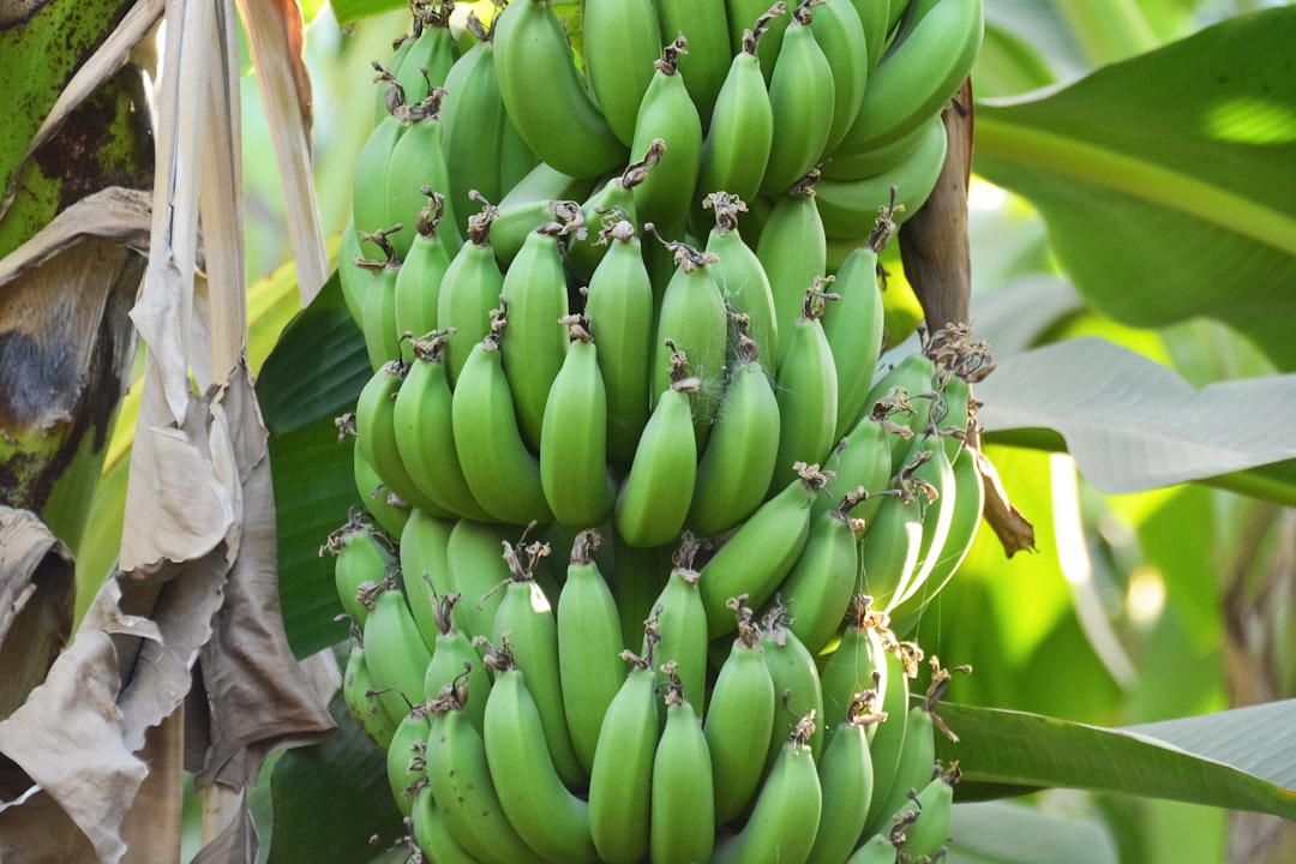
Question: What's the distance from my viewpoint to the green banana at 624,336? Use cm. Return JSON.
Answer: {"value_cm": 106.0}

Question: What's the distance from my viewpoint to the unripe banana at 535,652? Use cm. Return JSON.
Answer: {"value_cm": 105.2}

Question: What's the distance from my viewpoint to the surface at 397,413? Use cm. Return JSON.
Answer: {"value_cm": 108.8}

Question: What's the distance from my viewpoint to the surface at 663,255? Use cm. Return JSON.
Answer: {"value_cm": 112.1}

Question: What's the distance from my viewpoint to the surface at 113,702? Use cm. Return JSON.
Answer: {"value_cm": 110.9}

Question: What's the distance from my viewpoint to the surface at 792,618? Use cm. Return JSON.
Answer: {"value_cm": 106.4}

